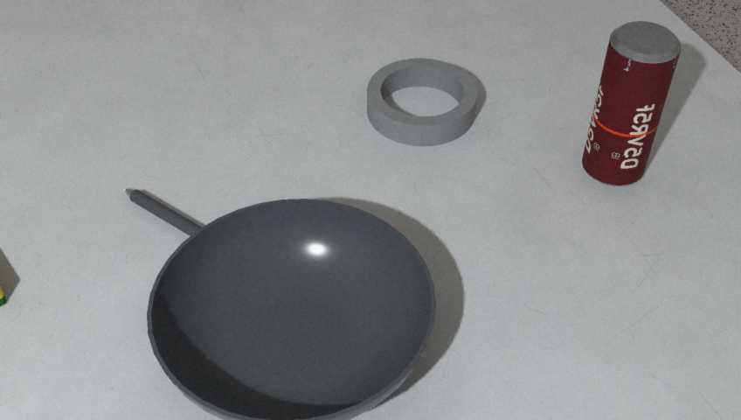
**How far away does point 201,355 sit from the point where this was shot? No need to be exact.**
around 24 inches

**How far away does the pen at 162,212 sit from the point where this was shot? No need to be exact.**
around 28 inches

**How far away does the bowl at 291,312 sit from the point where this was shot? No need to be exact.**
around 25 inches

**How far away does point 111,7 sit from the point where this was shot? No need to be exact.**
around 37 inches

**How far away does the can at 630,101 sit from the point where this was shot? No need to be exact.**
around 27 inches

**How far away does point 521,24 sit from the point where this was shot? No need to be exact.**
around 36 inches

